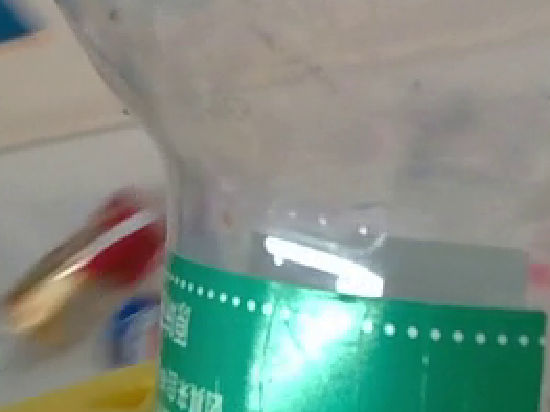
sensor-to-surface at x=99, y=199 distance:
86.2 cm
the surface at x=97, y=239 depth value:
70.5 cm
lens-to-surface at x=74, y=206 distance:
87.8 cm
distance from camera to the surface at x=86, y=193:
88.1 cm
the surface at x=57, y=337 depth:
71.4 cm
